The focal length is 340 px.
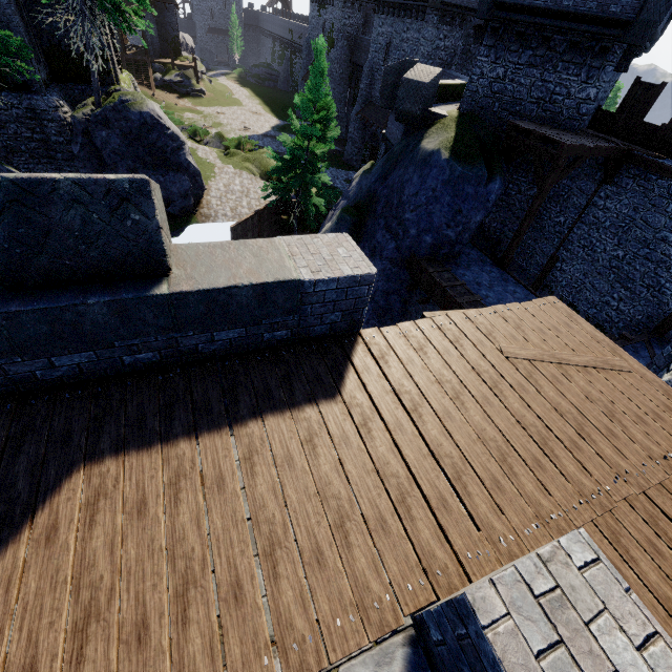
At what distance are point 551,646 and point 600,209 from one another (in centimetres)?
1731

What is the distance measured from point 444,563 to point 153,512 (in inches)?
97.5

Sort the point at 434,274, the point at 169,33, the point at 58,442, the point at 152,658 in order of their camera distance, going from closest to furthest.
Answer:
the point at 152,658 < the point at 58,442 < the point at 434,274 < the point at 169,33

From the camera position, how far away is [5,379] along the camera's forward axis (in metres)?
3.26

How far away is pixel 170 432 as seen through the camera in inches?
131

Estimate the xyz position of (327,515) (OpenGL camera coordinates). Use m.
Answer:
(-0.08, -1.59, -2.98)

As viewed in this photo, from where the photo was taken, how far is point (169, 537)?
2.70m

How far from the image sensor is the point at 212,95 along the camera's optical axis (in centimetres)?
5175

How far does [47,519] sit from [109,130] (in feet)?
66.1

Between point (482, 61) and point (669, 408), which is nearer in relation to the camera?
point (669, 408)

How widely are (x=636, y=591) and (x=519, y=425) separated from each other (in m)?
1.63

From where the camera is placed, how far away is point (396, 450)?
3516mm

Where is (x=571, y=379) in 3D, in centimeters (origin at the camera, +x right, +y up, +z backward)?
(327, -61, -467)

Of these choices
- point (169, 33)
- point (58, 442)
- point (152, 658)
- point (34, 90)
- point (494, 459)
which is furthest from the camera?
point (169, 33)

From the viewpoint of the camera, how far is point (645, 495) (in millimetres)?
3590

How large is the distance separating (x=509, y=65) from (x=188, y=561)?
18.6 metres

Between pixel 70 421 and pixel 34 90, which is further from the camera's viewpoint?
pixel 34 90

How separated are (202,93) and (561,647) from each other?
6448 centimetres

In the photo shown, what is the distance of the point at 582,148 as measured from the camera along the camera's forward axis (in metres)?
11.9

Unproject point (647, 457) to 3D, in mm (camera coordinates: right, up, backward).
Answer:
(3618, -1409, -3904)

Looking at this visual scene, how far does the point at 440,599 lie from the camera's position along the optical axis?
8.70 ft

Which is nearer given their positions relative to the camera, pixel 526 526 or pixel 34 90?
pixel 526 526

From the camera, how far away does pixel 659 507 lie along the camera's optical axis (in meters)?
3.48
